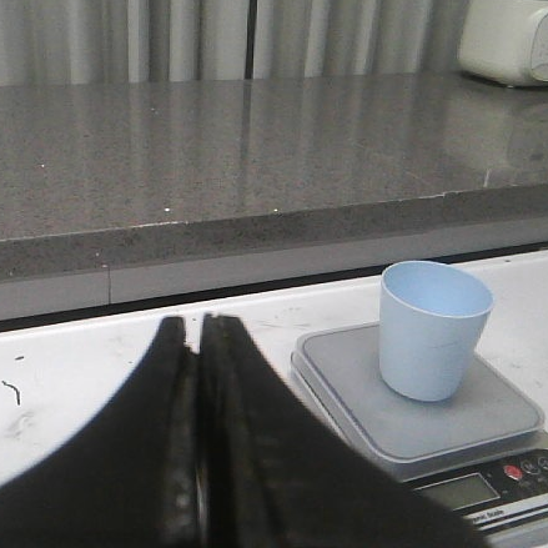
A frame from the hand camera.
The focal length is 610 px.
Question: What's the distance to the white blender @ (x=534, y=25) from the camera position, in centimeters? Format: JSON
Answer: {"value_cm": 111.4}

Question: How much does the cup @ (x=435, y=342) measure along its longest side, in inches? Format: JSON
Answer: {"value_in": 4.0}

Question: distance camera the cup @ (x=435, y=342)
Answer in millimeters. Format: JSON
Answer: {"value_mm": 418}

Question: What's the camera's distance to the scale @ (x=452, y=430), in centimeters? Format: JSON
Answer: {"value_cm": 42.9}

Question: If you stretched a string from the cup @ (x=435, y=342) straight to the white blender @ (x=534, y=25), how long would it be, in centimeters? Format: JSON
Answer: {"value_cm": 93.1}

